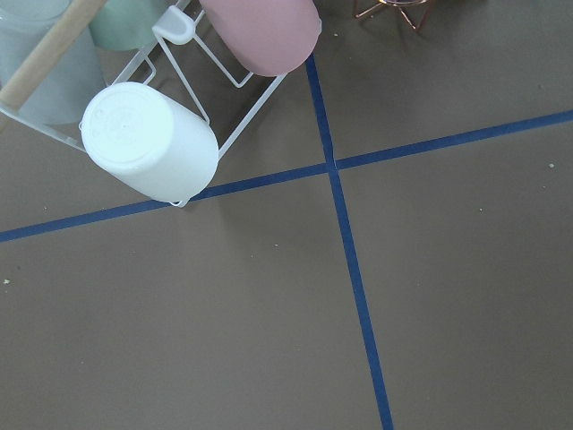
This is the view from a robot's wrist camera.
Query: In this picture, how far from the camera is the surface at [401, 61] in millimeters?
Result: ~400 millimetres
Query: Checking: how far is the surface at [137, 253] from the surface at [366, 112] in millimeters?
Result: ~261 millimetres
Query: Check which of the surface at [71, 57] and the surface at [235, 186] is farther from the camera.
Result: the surface at [235, 186]
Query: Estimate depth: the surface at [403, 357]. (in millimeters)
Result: ~381 millimetres
